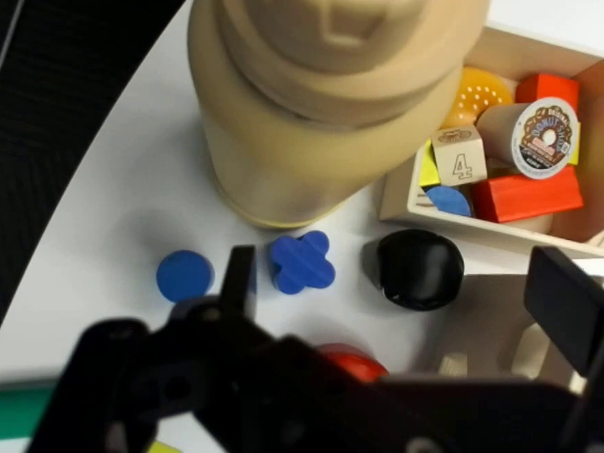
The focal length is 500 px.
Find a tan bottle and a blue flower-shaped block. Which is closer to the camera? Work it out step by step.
Tan bottle: at (332, 39), depth ≈ 10.0 cm
Blue flower-shaped block: at (302, 268), depth ≈ 30.7 cm
Comparison: 10.0 < 30.7
Closer: tan bottle
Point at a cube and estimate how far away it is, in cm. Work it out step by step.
Position in the image: (457, 143)
Opposite edges: (454, 128), (464, 183)
Size in the image = √((464 − 454)² + (183 − 128)²) = 56 px
Actual size ≈ 3.8 cm
Distance = focal length × actual size / size in the image = 500 × 3.8 / 56 = 33.9 cm
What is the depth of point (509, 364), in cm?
25.8
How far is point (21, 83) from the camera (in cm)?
106.6
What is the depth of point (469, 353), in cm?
30.0
